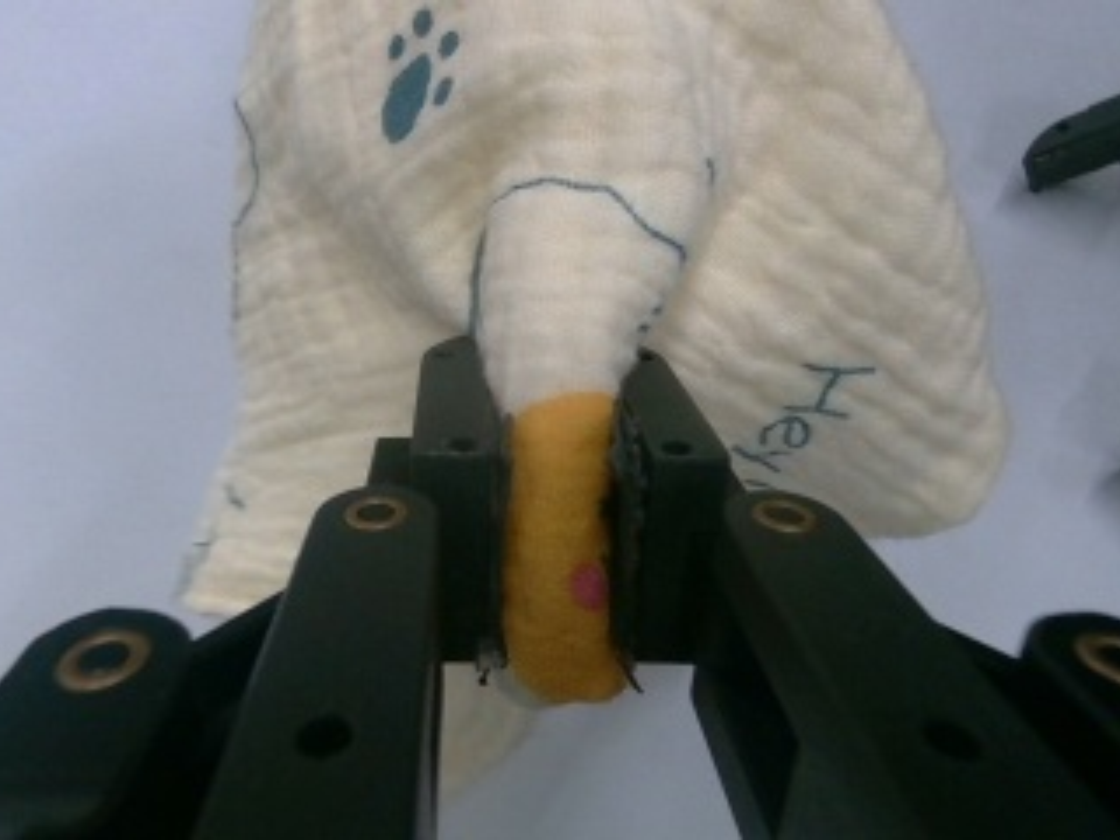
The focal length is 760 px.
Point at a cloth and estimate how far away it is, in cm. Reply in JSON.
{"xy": [582, 180], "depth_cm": 10.1}
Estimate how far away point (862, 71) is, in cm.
11.3
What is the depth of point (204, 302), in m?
0.208
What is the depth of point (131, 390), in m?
0.199
